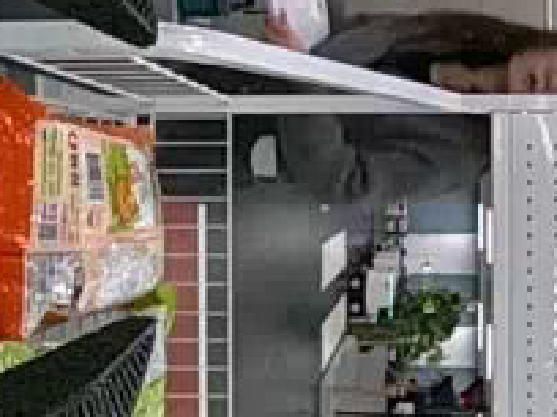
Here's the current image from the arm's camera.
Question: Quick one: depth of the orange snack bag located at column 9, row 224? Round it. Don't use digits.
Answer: Thirty-seven centimetres

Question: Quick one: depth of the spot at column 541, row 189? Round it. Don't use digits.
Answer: Fifty centimetres

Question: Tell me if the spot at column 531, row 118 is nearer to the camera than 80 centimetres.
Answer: Yes

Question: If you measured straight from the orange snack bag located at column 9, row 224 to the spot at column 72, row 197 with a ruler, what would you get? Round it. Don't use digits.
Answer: Four centimetres

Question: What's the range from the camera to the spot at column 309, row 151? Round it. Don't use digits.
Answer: Ninety-nine centimetres

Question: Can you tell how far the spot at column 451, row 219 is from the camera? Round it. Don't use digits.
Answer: Nine hundred forty-nine centimetres

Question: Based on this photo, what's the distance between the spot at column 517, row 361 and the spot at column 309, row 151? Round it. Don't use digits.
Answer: Fifty-six centimetres

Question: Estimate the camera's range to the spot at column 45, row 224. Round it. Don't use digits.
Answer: Thirty-eight centimetres

